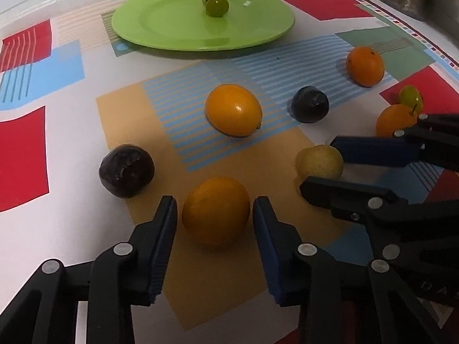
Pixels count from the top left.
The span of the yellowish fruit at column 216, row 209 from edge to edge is 0.031 m.
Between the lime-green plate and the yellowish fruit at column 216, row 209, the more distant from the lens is the lime-green plate.
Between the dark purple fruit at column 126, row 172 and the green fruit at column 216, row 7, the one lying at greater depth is the green fruit.
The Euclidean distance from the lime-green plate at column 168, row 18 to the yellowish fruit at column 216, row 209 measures 0.258 m.
